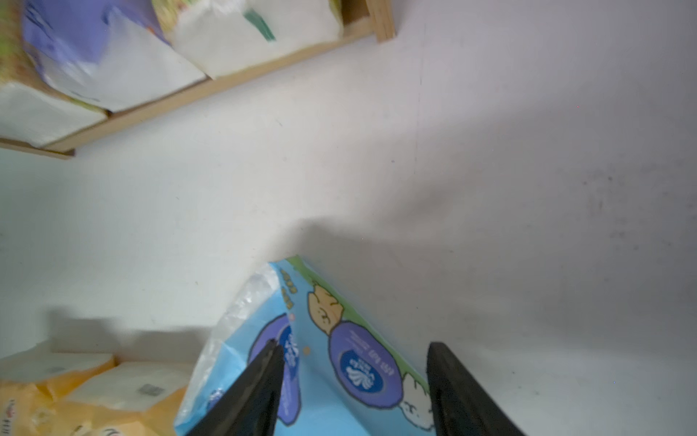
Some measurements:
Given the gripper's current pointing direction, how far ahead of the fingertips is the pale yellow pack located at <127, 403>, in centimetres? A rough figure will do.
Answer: ~2 centimeters.
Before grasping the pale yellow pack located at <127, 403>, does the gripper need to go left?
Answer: Yes.
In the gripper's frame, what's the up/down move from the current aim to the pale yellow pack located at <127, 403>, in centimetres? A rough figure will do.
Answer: Down 7 centimeters.
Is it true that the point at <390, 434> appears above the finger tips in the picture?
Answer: No.
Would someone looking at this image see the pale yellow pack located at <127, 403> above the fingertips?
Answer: No.
